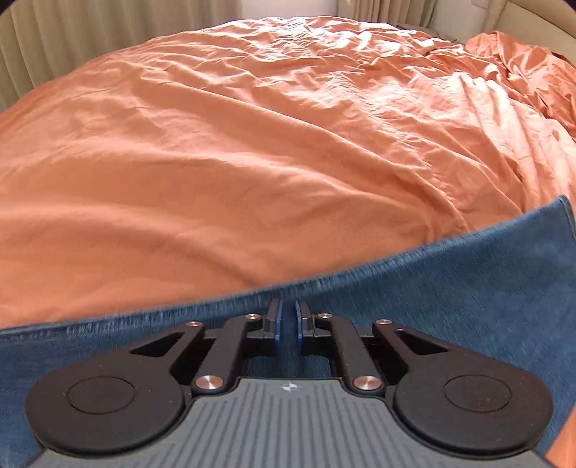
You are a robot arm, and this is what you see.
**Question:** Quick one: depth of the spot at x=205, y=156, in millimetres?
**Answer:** 211 millimetres.

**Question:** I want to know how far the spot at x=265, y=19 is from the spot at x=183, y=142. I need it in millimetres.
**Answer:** 605 millimetres.

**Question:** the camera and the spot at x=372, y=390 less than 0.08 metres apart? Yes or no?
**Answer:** Yes.

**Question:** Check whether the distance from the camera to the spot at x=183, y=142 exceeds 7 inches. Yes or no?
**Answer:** Yes.

